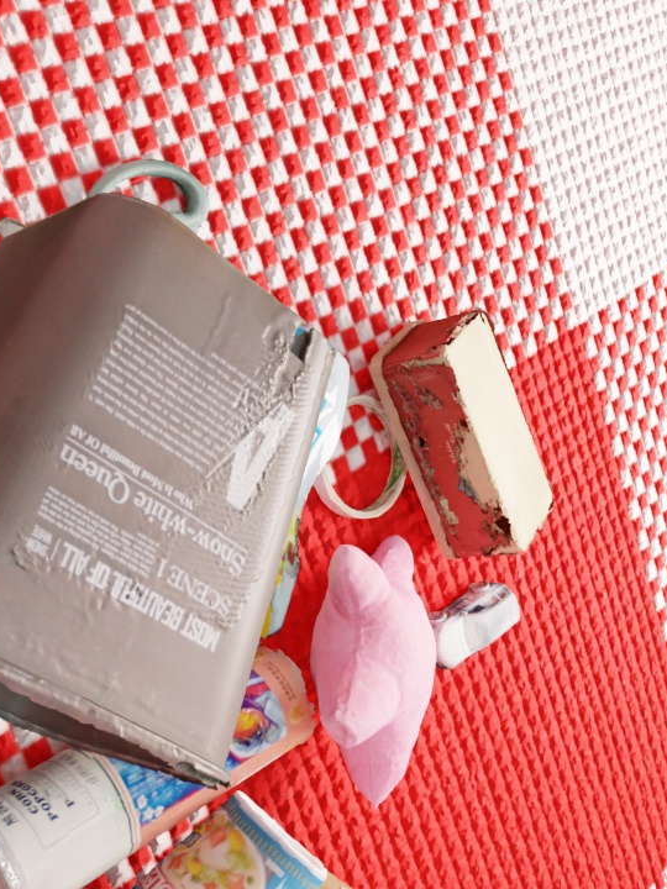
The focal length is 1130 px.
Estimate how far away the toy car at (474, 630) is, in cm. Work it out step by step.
Edges: (437, 656), (517, 598)
Real size ≈ 7.4 cm
Apparent size = √((517 − 437)² + (656 − 598)²) = 99 px
Depth = focal length × real size ÷ apparent size = 1130 × 7.4 ÷ 99 = 84.5 cm
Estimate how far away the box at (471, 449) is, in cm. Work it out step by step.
Edges: (418, 321), (504, 554)
Real size ≈ 17.7 cm
Apparent size = √((504 − 418)² + (554 − 321)²) = 248 px
Depth = focal length × real size ÷ apparent size = 1130 × 17.7 ÷ 248 = 80.6 cm
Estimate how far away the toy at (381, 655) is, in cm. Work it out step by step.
Edges: (343, 544), (388, 796)
Real size ≈ 16.5 cm
Apparent size = √((388 − 343)² + (796 − 544)²) = 256 px
Depth = focal length × real size ÷ apparent size = 1130 × 16.5 ÷ 256 = 72.8 cm
